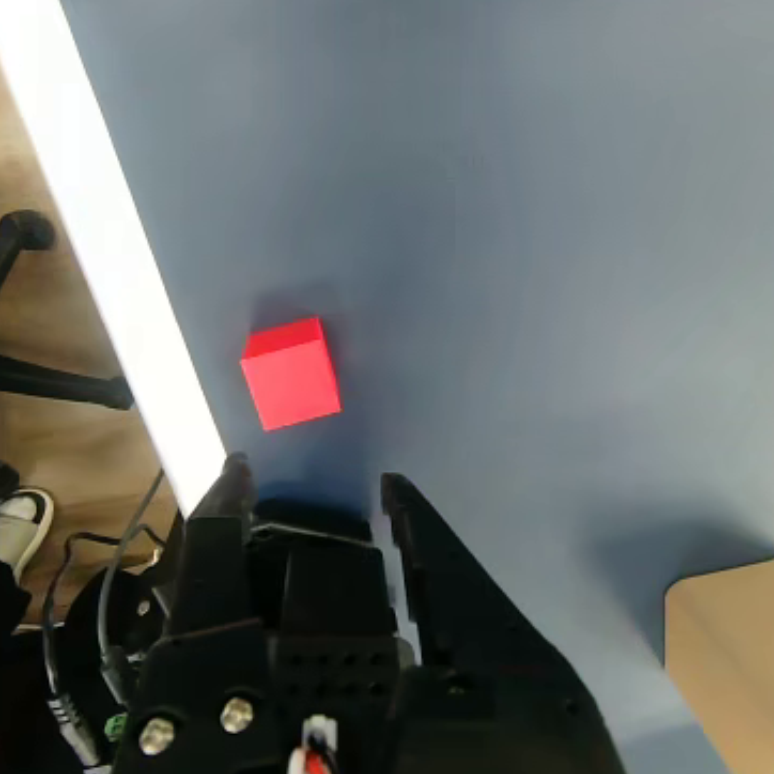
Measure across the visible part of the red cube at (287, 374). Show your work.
True size ~ 3.0 cm
Edges: (248, 385), (332, 363)
Size in pixels = sqrt((332 - 248)**2 + (385 - 363)**2) = 87 px
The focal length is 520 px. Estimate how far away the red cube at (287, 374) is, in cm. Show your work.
Depth = focal length * true size / size in pixels = 520 * 3.0 / 87 = 17.9 cm
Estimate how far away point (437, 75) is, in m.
0.178
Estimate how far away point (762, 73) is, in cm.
18.4
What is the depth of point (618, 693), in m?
0.287
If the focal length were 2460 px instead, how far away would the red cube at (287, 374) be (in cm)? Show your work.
Depth = focal length * true size / size in pixels = 2460 * 3.0 / 87 = 84.8 cm
